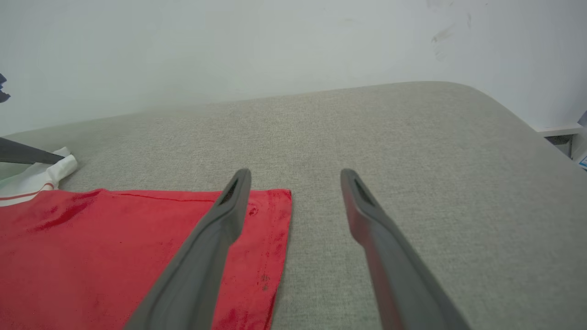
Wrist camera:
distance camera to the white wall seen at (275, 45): 48.9cm
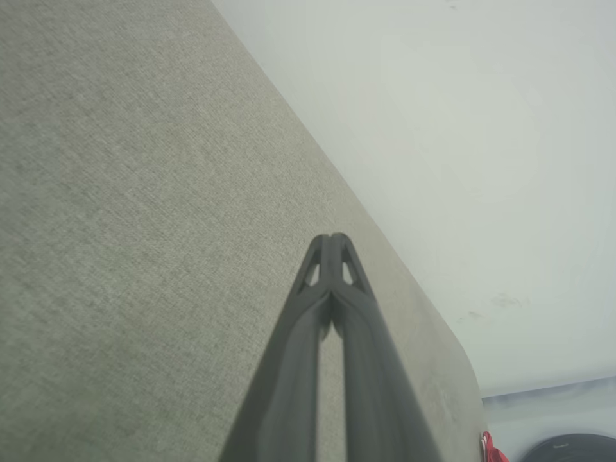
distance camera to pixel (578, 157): 54.9cm
